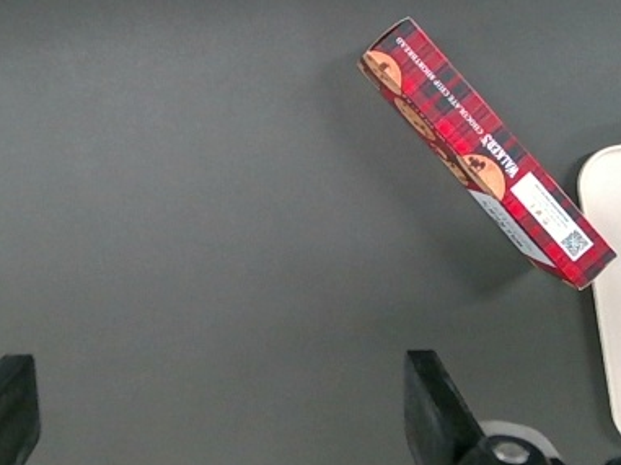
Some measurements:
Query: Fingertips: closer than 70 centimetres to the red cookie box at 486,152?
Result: Yes.
